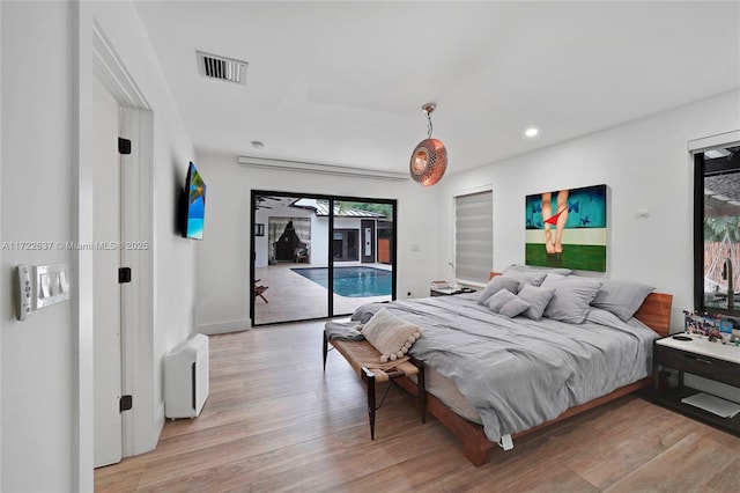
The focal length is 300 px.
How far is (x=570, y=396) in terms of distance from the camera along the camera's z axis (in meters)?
2.02

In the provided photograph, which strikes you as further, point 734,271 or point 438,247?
point 438,247

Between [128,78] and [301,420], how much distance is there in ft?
7.98

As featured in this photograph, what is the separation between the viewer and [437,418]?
2.11 meters

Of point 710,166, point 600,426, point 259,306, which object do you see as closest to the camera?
point 600,426

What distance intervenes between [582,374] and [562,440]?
46cm

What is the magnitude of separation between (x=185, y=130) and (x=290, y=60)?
183 centimetres

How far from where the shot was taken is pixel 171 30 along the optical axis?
1803mm

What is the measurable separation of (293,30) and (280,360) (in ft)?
10.1

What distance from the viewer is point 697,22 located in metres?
1.71

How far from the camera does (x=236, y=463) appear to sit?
181 cm

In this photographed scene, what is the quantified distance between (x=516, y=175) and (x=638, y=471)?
11.5 feet

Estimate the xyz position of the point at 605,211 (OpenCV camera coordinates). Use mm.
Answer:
(2570, -385, 3240)

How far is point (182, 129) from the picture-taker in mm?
3018

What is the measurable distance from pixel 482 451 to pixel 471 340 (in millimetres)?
715

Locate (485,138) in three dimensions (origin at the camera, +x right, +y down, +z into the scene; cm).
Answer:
(140, -131, 361)

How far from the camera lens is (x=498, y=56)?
202 cm

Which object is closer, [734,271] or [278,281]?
[734,271]

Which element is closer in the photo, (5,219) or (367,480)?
(5,219)

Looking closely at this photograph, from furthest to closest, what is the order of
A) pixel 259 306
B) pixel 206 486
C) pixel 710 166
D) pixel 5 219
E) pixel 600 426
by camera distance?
pixel 259 306
pixel 710 166
pixel 600 426
pixel 206 486
pixel 5 219

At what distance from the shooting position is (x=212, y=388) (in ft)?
8.95

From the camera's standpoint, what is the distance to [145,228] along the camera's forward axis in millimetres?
1888

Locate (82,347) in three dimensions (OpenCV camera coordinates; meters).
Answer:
(-0.96, 0.34, 1.00)
